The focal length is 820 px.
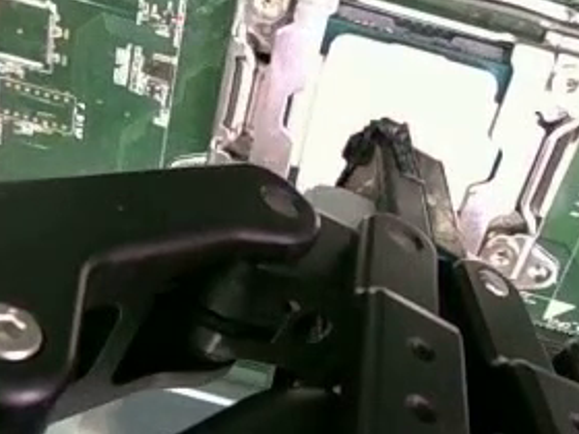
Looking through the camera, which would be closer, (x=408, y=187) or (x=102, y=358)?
(x=102, y=358)

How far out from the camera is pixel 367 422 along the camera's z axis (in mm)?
78

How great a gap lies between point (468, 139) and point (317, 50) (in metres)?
0.040

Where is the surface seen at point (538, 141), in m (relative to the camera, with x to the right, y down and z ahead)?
(0.058, -0.018, 0.189)

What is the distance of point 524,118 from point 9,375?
14.3 cm

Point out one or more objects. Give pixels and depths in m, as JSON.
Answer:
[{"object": "cpu", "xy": [404, 100], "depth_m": 0.187}]

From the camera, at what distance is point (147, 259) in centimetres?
9.6

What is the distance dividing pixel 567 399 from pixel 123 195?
0.060 meters

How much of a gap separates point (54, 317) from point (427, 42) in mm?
125

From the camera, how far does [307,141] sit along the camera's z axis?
196 millimetres

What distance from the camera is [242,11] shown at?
0.187 meters

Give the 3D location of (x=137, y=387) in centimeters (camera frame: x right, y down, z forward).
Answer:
(-1.9, 2.2, 10.7)

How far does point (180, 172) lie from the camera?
4.42 inches

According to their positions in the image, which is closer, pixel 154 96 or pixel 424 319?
pixel 424 319

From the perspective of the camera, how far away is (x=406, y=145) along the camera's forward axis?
0.528 feet

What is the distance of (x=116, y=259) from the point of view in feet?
0.302

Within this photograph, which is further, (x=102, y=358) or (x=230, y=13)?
(x=230, y=13)

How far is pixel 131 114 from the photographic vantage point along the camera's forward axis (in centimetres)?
20.9
